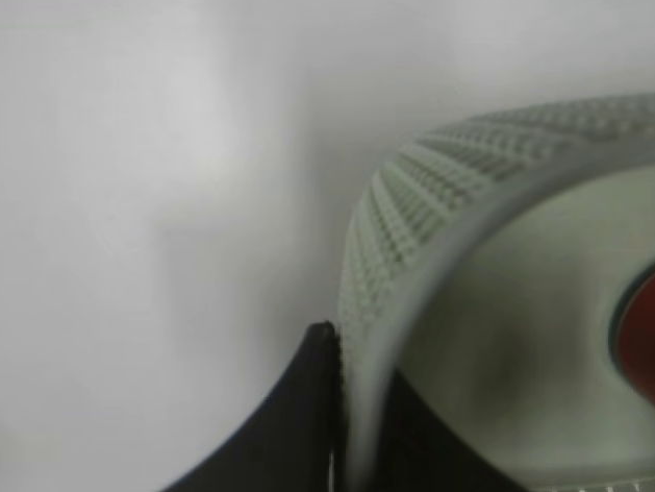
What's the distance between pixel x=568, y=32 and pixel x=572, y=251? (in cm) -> 8.4 cm.
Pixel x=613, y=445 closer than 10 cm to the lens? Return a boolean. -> False
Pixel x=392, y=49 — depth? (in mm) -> 184 mm.
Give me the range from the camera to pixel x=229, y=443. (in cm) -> 7.4 cm.
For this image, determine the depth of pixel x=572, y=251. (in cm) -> 16.8 cm.
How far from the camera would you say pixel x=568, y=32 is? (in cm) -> 18.9 cm.
